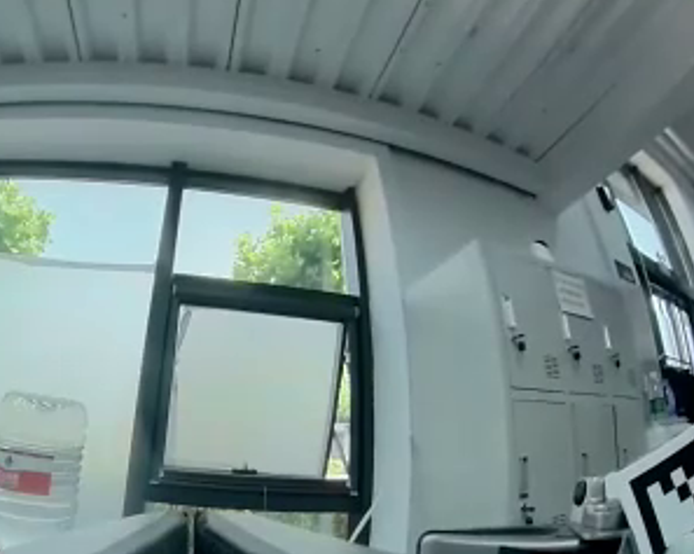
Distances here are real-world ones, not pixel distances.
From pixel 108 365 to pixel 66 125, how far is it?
49.01 inches

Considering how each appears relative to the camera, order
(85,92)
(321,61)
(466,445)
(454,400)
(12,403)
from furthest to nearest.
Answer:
(321,61), (85,92), (454,400), (466,445), (12,403)

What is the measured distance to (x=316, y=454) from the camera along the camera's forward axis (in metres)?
1.58

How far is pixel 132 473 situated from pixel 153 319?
0.64 metres

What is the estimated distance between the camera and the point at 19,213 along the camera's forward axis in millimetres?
1336

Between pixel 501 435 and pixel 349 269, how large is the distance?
1186 millimetres

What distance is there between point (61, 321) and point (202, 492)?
1.00 m

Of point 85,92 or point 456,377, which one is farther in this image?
point 85,92

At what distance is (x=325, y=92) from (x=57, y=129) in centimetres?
141.0

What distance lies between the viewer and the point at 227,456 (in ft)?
4.54

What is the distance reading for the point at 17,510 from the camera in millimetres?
447

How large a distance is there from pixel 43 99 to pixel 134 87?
49.1 centimetres

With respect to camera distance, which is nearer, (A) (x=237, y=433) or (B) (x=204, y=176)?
(A) (x=237, y=433)

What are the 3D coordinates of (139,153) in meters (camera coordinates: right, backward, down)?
(-1.026, -1.635, -0.708)

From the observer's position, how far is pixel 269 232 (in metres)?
1.91

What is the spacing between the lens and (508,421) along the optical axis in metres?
0.99

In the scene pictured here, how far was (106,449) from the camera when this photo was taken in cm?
109.6

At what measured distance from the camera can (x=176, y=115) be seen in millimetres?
1568

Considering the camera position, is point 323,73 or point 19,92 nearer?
point 19,92

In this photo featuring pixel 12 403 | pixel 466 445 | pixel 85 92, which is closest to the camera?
pixel 12 403

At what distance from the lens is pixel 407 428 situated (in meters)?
1.34

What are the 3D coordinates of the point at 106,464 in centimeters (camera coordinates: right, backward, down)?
(-93.2, -107.2, 76.8)

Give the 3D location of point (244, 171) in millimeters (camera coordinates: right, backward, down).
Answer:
(-531, -1921, -597)
